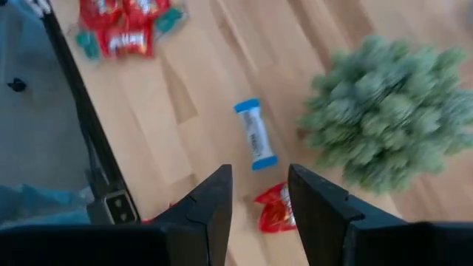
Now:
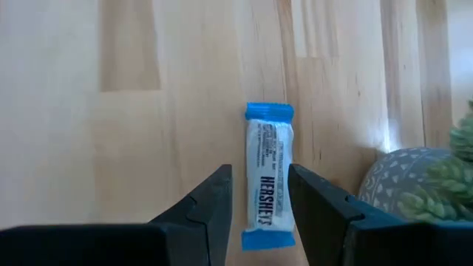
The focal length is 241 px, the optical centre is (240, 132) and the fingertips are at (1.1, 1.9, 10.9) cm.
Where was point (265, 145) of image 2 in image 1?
[248, 121]
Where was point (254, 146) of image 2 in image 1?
[244, 123]
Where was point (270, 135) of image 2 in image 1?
[248, 116]
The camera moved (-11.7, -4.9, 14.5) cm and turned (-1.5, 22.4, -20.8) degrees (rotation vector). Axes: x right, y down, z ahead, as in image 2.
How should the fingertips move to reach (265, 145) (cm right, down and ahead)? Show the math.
Match in image 1: (248, 121)
Lens distortion: small
With the camera's turn undone = (248, 121) rotated by (1.5, -22.4, 20.8) degrees = (157, 100)
Disparity in x = 157 - 265 = -108 px
Pixels from centre = 157 - 240 = -83 px
Depth = (focal length * move right - pixels from centre * move ahead) / disparity = (241 * (-11.7) - (-83) * 14.5) / (-108) = (-2819.7 - (-1203.5)) / (-108) = -1616.2 / (-108) = 15.0 cm
Right of the camera = (x - centre x) * depth / focal length = (265 - 240) * 15.0 / 241 = 1.6 cm
Down from the camera = (y - centre y) * depth / focal length = (145 - 132) * 15.0 / 241 = 0.8 cm
From the fingertips = (right, down, depth) - fingertips = (1.6, 0.8, 15.0) - (1.1, 1.9, 10.9) = (0.5, -1.1, 4.1) cm
Is that point where the fingertips would close? no
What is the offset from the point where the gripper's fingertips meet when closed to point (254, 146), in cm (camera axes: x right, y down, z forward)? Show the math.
Match in image 1: (244, 123)
Lens distortion: small
With the camera's turn undone = (244, 123) rotated by (1.5, -22.4, 20.8) degrees = (152, 100)
Disparity in x = 152 - 254 = -102 px
Pixels from centre = 152 - 240 = -88 px
Depth = (focal length * move right - pixels from centre * move ahead) / disparity = (241 * (-11.7) - (-88) * 14.5) / (-102) = (-2819.7 - (-1276)) / (-102) = -1543.7 / (-102) = 15.1 cm
Right of the camera = (x - centre x) * depth / focal length = (254 - 240) * 15.1 / 241 = 0.9 cm
Down from the camera = (y - centre y) * depth / focal length = (146 - 132) * 15.1 / 241 = 0.9 cm
From the fingertips = (right, down, depth) - fingertips = (0.9, 0.9, 15.1) - (1.1, 1.9, 10.9) = (-0.2, -1.0, 4.2) cm
Is that point where the fingertips would close? no
